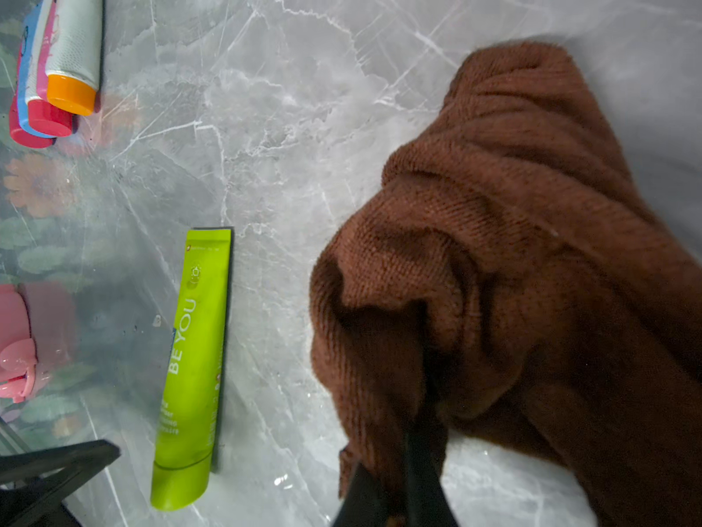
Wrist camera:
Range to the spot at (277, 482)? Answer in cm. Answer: ~17.3 cm
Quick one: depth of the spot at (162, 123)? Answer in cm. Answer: ~23.4 cm
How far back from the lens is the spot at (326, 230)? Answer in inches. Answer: ~5.8 in
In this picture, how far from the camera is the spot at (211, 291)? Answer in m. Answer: ~0.189 m
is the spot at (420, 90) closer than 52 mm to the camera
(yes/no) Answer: No
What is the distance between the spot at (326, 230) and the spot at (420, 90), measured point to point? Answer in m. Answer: ~0.072 m
